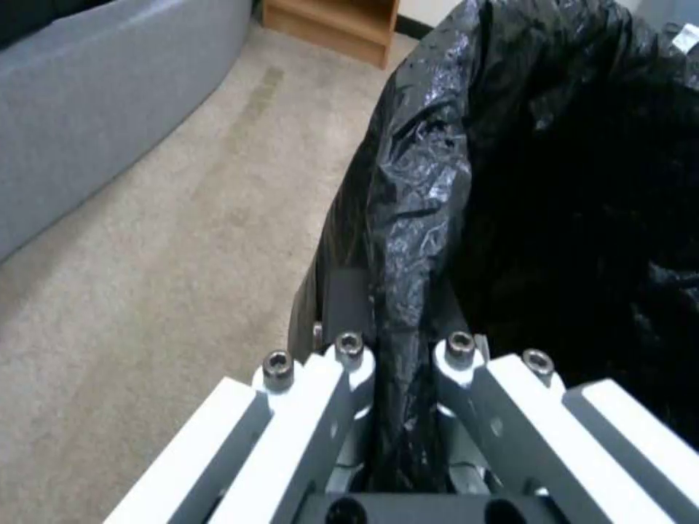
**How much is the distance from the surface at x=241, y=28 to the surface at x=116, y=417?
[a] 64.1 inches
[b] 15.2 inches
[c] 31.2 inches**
c

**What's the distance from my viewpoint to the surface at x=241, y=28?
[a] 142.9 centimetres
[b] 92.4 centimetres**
b

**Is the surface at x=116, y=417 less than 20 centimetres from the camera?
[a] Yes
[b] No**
b

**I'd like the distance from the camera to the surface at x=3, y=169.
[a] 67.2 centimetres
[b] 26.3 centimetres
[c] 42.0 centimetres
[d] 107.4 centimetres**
c

